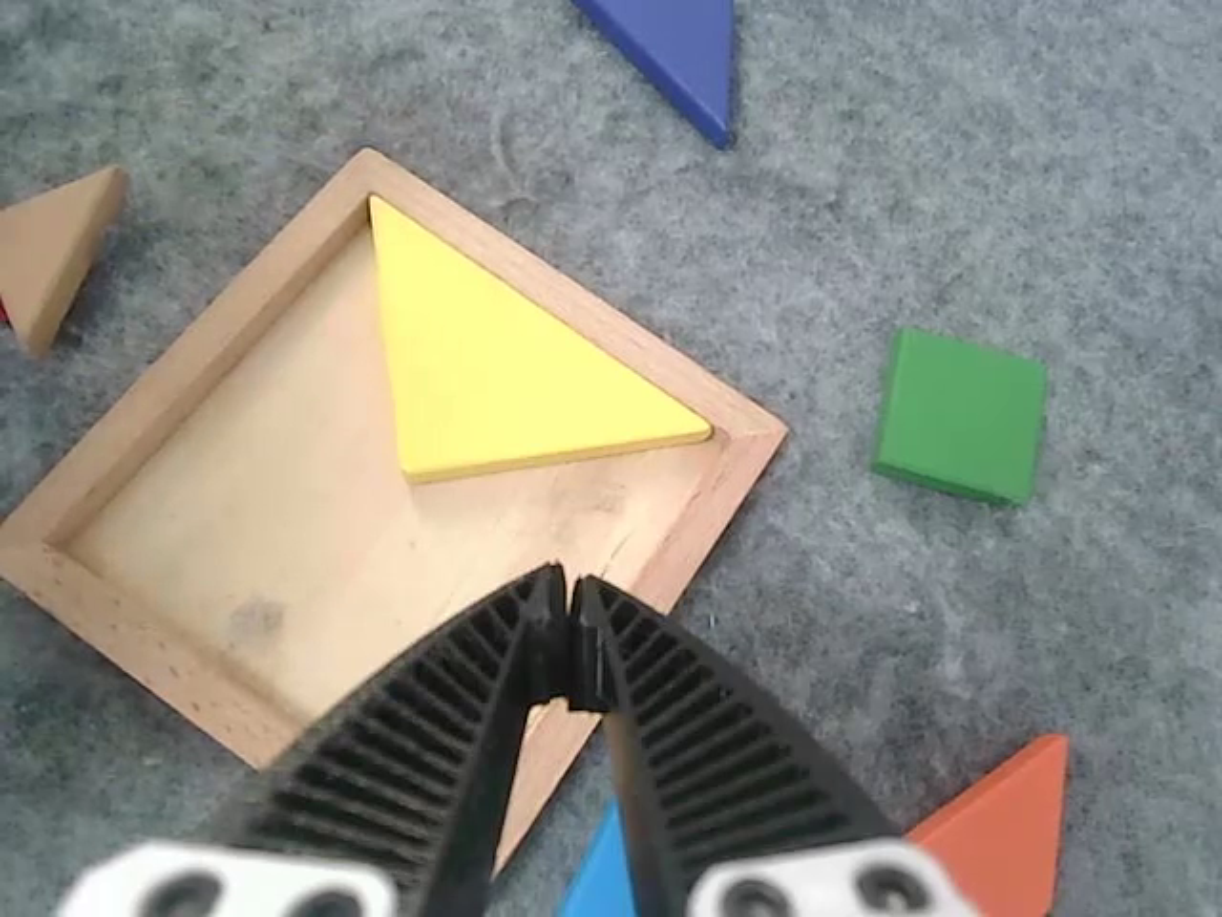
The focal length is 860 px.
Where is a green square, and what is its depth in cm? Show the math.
Pixel: (959, 413)
Edges: (883, 400), (1041, 436)
Apparent size = √((1041 - 883)² + (436 - 400)²) = 162 px
Actual size ≈ 3.8 cm
Distance from the camera = focal length × actual size / apparent size = 860 × 3.8 / 162 = 20.2 cm
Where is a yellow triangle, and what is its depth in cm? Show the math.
Pixel: (487, 373)
Edges: (431, 481), (545, 311)
Apparent size = √((545 - 431)² + (481 - 311)²) = 205 px
Actual size ≈ 4.7 cm
Distance from the camera = focal length × actual size / apparent size = 860 × 4.7 / 205 = 19.7 cm
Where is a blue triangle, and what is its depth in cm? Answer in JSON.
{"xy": [673, 46], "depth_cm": 22.5}
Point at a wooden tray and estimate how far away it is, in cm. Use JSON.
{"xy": [270, 497], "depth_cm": 18.8}
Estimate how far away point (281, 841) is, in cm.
7.8
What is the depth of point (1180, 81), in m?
0.248
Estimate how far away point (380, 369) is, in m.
0.199
